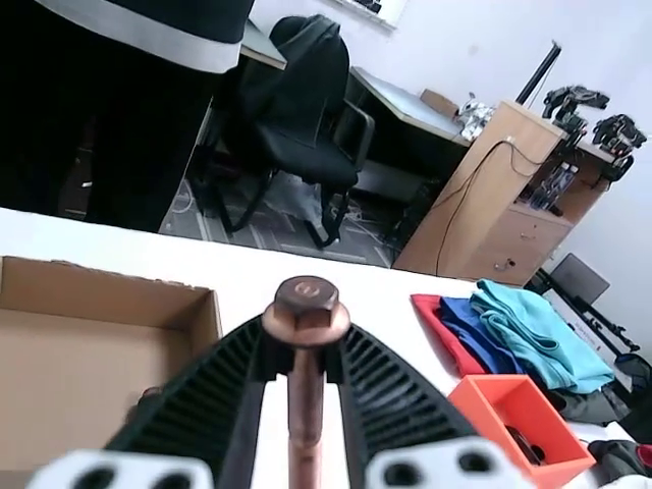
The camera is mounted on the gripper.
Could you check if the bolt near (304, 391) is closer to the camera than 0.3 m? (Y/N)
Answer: Y
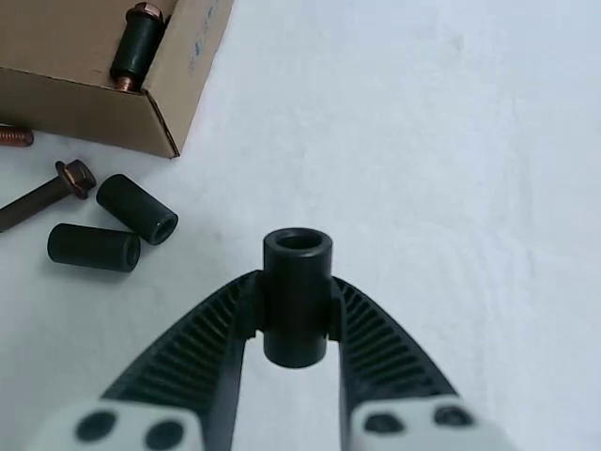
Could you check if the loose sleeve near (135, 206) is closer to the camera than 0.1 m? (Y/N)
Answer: N
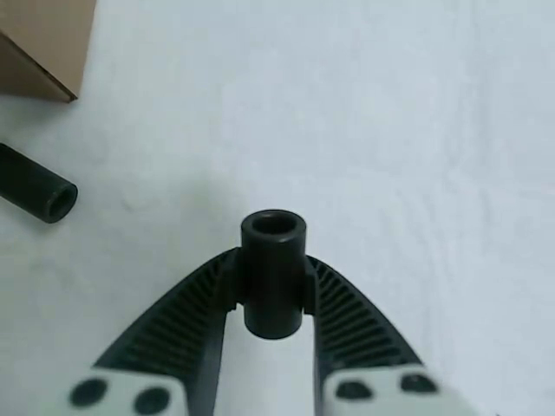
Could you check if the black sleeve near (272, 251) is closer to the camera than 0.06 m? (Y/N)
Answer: N
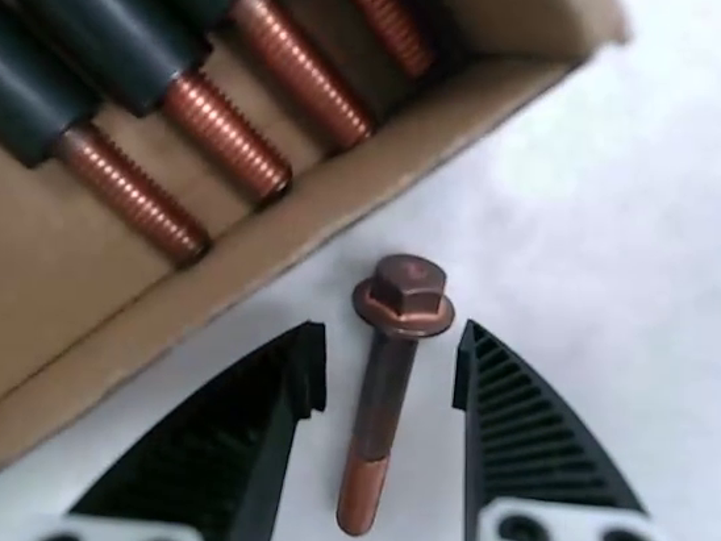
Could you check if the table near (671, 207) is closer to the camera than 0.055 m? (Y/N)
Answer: N
